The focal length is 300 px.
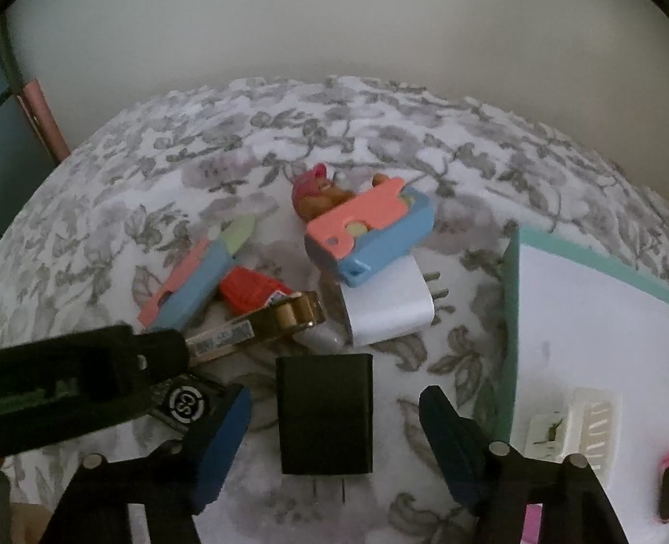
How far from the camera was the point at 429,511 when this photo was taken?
0.326 feet

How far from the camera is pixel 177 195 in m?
0.24

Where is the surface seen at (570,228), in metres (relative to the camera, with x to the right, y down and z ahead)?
(0.190, -0.042, 0.183)

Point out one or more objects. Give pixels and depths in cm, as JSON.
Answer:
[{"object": "floral bedspread", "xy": [135, 211], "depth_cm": 24.1}, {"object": "teal tray", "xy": [511, 308], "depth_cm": 13.8}, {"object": "black charger", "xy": [324, 414], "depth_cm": 10.8}]

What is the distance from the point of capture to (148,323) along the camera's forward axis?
0.460 feet

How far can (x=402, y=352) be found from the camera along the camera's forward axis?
0.15 metres

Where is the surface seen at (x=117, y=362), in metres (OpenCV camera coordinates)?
(-0.062, 0.023, 0.065)

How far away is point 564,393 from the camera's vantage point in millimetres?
120

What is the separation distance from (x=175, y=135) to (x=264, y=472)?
413mm

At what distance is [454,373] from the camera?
5.46 inches

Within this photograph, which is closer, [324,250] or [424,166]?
[324,250]

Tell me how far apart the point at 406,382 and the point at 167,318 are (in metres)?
0.13

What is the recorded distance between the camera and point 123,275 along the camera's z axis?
0.20 metres

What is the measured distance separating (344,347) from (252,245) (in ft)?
0.32

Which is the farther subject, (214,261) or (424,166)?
(424,166)

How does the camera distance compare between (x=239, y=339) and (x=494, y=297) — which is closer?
(x=239, y=339)

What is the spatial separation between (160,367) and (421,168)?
0.23 m

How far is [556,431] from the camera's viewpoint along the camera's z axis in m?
0.09
